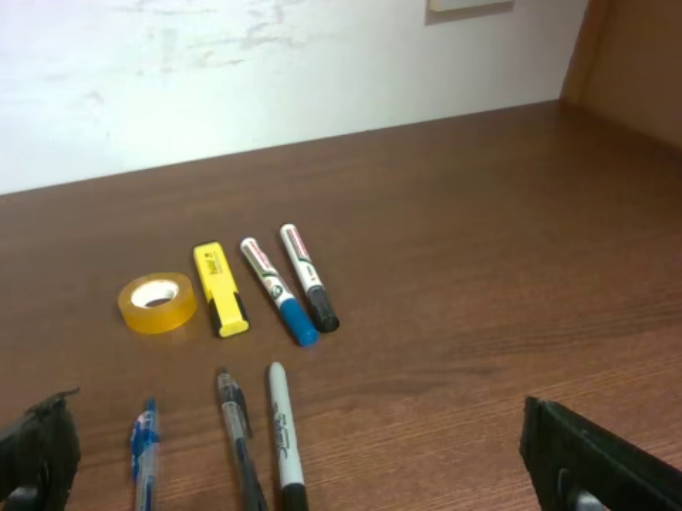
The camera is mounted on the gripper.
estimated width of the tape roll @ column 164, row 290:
5.5 cm.
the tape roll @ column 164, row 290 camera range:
36.8 cm.
